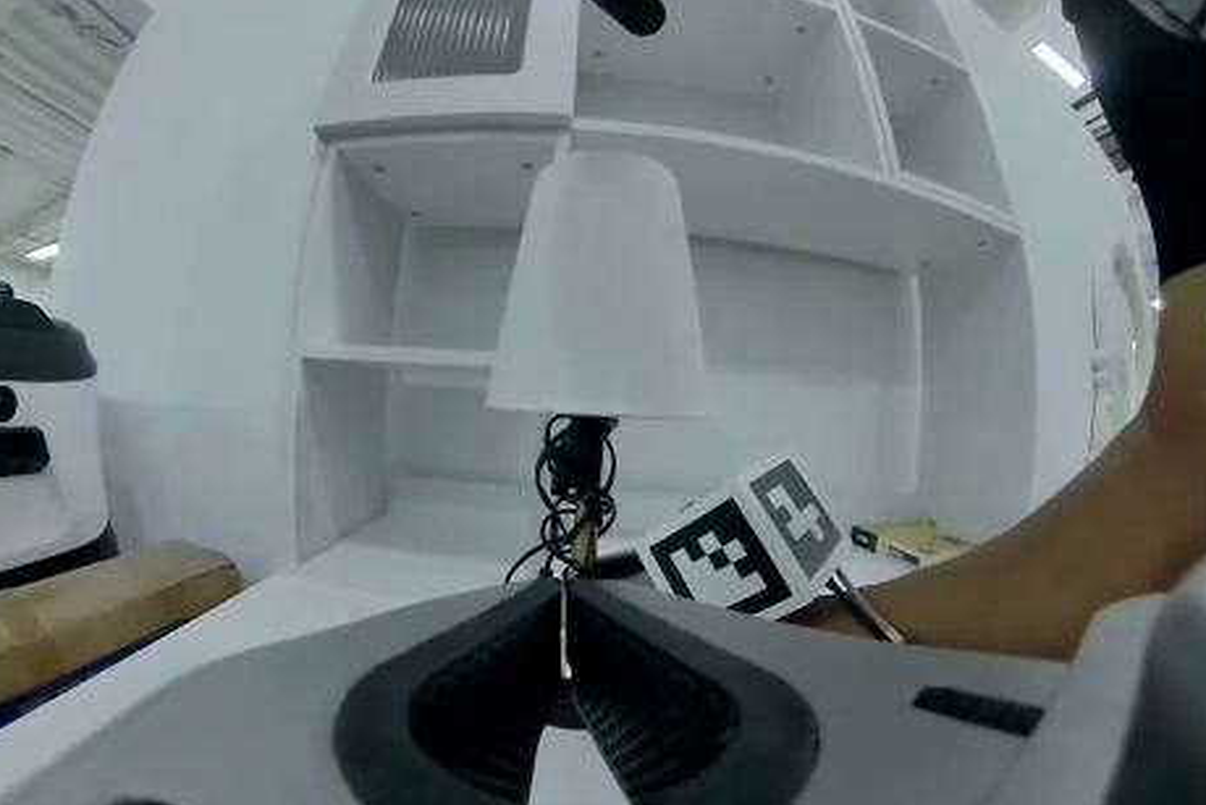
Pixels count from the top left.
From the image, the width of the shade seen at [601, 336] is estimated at 11.2 centimeters.
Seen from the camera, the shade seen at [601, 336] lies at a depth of 21.2 centimeters.
